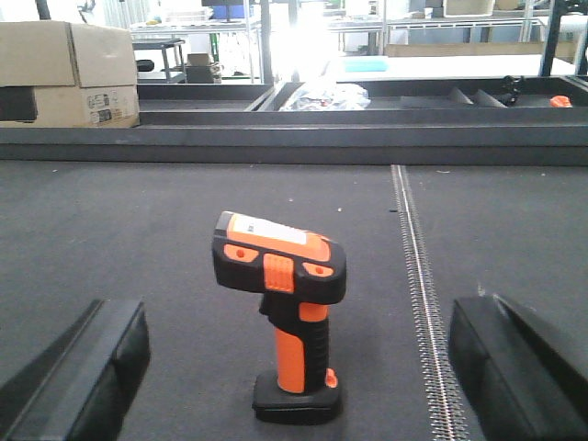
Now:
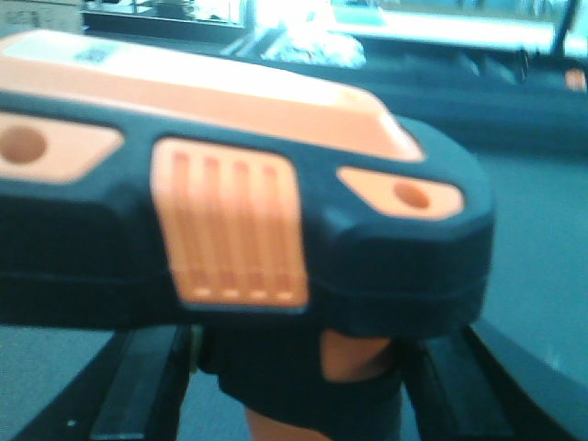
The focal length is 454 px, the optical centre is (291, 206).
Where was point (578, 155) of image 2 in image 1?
[553, 157]
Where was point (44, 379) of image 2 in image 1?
[176, 320]
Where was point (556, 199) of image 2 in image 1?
[528, 192]
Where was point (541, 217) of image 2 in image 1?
[513, 206]
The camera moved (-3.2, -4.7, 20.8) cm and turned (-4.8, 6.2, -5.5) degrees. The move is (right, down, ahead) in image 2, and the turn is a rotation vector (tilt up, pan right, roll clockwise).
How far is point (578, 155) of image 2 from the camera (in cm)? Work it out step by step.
Match in image 1: (553, 157)
Lens distortion: small
Without the rotation = (553, 157) rotated by (4.8, -6.2, 5.5) degrees = (498, 144)
Disparity in x = 498 - 578 = -80 px
Pixels from centre = 498 - 291 = 207 px
Depth = (focal length * move right - pixels from centre * move ahead) / disparity = (454 * (-3.2) - 207 * 20.8) / (-80) = (-1452.8 - 4305.6) / (-80) = -5758.4 / (-80) = 72.0 cm
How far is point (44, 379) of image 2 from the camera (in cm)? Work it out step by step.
Match in image 1: (176, 320)
Lens distortion: small
Without the rotation = (176, 320) rotated by (4.8, -6.2, 5.5) degrees = (116, 270)
Disparity in y = 270 - 379 = -109 px
Pixels from centre = 270 - 206 = 64 px
Depth = (focal length * move down - pixels from centre * move ahead) / disparity = (454 * (-4.7) - 64 * 20.8) / (-109) = (-2133.8 - 1331.2) / (-109) = -3465 / (-109) = 31.8 cm
